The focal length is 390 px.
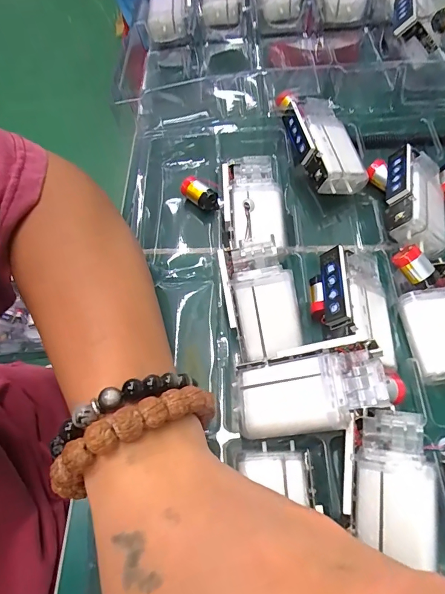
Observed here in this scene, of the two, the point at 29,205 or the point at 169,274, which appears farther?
the point at 169,274

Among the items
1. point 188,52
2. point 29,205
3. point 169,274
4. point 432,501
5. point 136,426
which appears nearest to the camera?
point 136,426

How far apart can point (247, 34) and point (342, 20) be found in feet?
0.290

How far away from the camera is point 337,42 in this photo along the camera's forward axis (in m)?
0.360

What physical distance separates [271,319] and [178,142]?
17.5 centimetres

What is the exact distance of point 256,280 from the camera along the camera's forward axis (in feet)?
0.774

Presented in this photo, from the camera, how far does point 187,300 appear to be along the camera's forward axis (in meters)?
0.285

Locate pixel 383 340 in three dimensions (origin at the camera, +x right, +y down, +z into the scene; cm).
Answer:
(9.4, 2.6, 22.9)

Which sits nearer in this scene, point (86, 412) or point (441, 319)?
point (86, 412)

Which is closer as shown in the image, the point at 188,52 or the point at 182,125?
the point at 182,125

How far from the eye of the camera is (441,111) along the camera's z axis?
1.018 ft

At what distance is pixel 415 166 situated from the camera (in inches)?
10.58

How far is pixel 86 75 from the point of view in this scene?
0.855 ft

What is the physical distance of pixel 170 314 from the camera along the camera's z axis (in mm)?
293

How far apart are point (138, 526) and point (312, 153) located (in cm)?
24.8

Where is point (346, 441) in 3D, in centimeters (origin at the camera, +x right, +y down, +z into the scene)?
(6.4, 7.5, 20.2)

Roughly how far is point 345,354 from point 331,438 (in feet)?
0.153

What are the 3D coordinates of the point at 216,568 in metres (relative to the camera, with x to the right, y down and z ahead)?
(-0.002, 0.082, 0.118)

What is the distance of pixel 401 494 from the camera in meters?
0.191

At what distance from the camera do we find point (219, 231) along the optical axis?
28.0 centimetres

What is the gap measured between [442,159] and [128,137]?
27.3 centimetres

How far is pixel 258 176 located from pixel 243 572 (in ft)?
0.783

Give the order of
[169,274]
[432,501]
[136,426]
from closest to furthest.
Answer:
[136,426] → [432,501] → [169,274]
